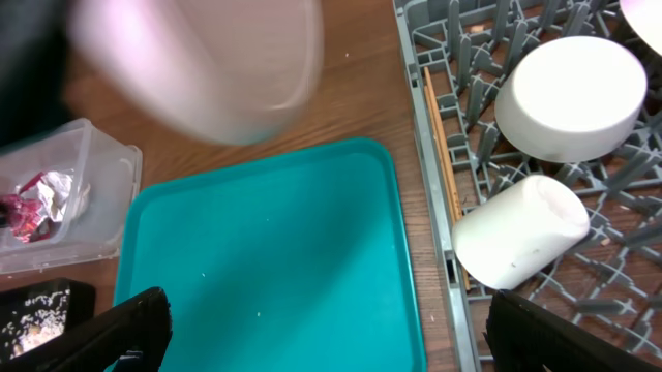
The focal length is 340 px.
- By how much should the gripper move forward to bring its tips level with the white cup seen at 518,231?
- Around 14.3 centimeters forward.
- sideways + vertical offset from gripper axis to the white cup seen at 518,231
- To center the white cup seen at 518,231 on the tool axis, the gripper moves 14.2 centimeters right and 6.5 centimeters down.
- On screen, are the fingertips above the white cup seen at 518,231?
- No.
